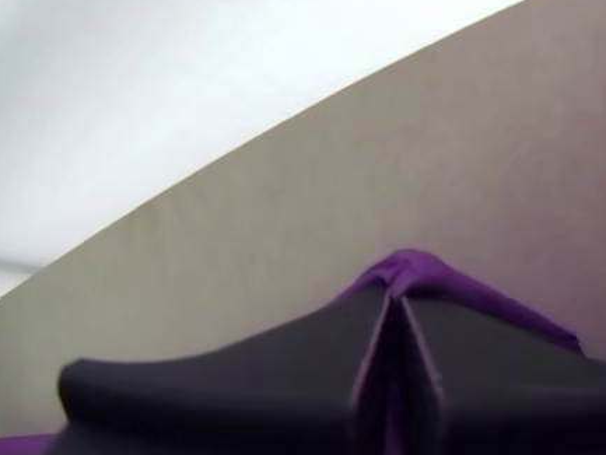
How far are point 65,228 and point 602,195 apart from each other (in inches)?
18.71

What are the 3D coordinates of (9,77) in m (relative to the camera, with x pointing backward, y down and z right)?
(-0.281, -0.094, -0.212)

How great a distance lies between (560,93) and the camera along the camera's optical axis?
0.17m

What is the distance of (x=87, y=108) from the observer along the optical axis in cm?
31.5

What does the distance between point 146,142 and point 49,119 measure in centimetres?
8.0

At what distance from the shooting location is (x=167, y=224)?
299 millimetres

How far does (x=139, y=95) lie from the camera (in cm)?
31.0

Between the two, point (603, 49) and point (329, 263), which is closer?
point (603, 49)

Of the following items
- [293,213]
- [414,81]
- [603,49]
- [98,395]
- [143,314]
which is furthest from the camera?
[143,314]

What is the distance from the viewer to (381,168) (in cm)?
21.5

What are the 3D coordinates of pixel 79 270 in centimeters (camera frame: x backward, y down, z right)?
(-36.3, 3.9, -18.4)

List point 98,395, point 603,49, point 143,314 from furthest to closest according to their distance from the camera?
point 143,314, point 603,49, point 98,395

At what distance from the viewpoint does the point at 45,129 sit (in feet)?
1.08

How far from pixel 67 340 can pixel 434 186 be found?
12.90 inches

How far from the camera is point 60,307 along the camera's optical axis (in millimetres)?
378

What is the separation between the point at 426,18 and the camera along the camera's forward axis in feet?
0.77

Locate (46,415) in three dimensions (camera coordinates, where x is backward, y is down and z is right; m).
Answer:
(-0.388, 0.181, -0.251)

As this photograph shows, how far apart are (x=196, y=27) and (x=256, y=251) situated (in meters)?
0.14

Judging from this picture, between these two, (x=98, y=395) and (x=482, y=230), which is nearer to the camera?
(x=98, y=395)

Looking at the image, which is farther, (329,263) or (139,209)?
(139,209)

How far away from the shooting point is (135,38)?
0.27 metres

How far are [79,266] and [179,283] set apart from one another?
0.442 ft

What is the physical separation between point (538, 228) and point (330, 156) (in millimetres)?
105
